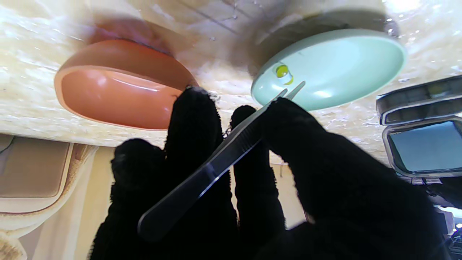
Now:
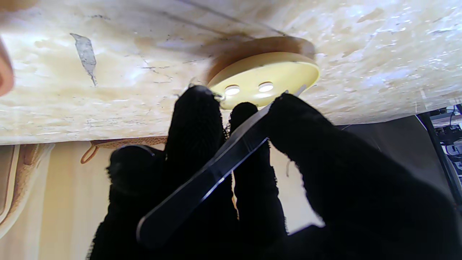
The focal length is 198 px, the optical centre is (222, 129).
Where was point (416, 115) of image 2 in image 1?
hidden
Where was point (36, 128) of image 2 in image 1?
[104, 134]
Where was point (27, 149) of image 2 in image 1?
[78, 147]
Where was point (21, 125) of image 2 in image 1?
[97, 131]
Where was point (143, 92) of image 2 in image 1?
hidden
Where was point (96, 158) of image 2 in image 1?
hidden
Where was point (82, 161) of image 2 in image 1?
hidden
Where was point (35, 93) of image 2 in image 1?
hidden
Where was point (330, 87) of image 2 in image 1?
hidden
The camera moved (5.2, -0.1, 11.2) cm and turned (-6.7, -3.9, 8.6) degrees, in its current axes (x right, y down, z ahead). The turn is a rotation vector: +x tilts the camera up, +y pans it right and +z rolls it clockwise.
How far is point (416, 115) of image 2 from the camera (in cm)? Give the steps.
Same point in image 1: hidden, so can't triangulate
Estimated depth ≈ 67.0 cm
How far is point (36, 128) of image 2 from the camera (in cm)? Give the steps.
Same point in image 1: (104, 134)
Lens distortion: small
Without the rotation = (104, 134) rotated by (6.7, 3.9, -8.6) degrees = (122, 127)
Shift in x = 122 - 36 = 86 px
Pixels from centre = 122 - 222 = -100 px
Depth = (focal length × move right - pixels from centre × move ahead) / shift = (198 × 5.2 - (-100) × 11.2) / 86 = (1029.6 - (-1120)) / 86 = 2149.6 / 86 = 25.0 cm
